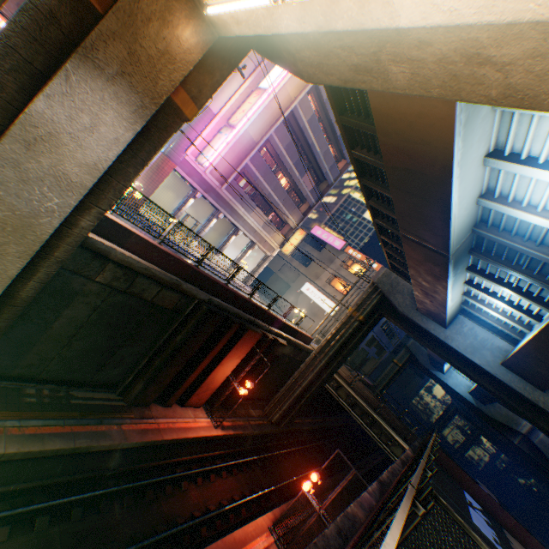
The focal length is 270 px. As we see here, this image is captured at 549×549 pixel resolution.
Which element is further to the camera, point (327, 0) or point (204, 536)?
point (204, 536)

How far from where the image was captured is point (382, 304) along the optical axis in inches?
877

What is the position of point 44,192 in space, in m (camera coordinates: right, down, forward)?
(-4.75, -1.69, 5.66)

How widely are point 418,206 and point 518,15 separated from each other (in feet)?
22.4

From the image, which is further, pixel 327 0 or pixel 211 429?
pixel 211 429

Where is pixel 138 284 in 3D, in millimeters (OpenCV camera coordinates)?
(-5452, 396, 11008)

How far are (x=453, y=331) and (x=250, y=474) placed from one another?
1583 cm

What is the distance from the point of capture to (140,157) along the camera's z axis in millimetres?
6719

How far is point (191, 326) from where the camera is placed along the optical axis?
13.0m

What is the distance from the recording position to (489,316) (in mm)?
15891

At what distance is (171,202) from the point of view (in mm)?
28688

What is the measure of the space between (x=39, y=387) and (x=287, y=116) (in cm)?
2525

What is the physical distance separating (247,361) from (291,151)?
18682 millimetres

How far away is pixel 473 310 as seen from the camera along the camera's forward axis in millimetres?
16375

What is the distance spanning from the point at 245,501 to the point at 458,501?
11843 millimetres

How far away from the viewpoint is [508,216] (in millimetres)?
8797

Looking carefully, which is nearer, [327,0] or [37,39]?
[327,0]

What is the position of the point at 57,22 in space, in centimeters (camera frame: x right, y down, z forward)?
(-384, -446, 486)

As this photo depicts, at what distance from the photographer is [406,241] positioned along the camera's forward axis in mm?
11609

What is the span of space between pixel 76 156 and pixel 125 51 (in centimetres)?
226

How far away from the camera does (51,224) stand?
600 centimetres

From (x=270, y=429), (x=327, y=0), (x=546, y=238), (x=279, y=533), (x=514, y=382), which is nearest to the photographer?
(x=327, y=0)

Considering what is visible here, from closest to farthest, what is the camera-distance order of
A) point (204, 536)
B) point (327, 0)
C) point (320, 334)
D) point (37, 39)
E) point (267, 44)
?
point (327, 0) < point (37, 39) < point (267, 44) < point (204, 536) < point (320, 334)
